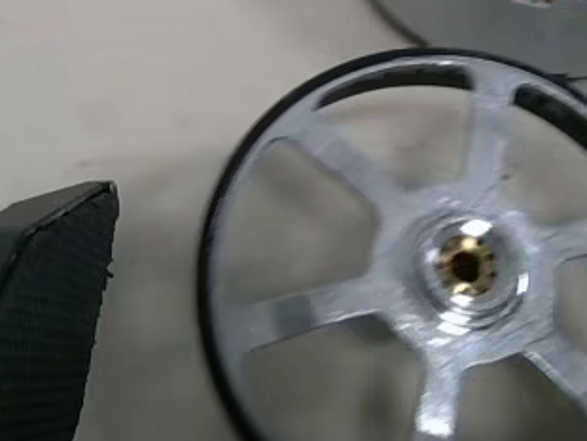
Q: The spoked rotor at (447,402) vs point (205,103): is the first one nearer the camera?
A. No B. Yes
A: B.
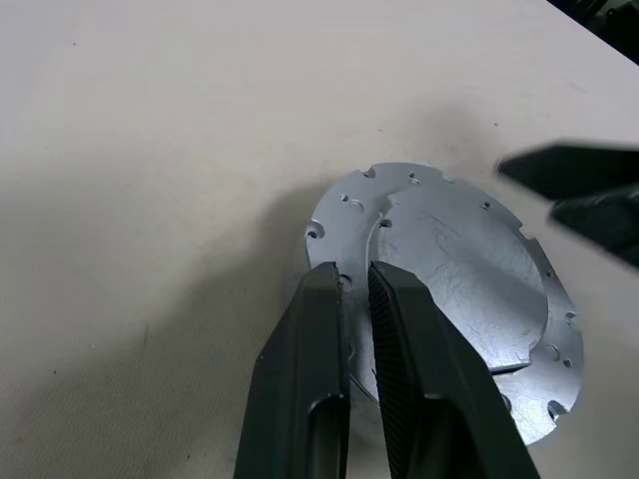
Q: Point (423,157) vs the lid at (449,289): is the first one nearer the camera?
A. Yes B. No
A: B.
